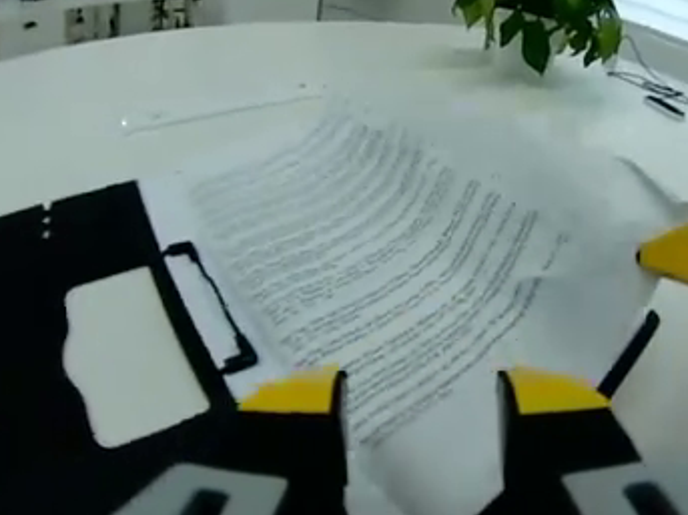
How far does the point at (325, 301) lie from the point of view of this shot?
approx. 21.2cm

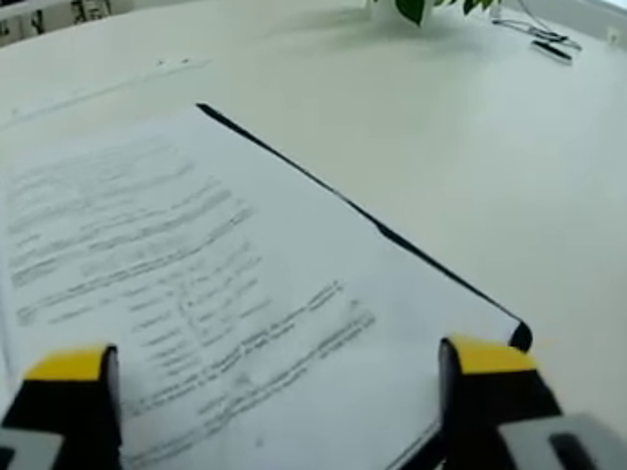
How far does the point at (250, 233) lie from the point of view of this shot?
approx. 18.8cm

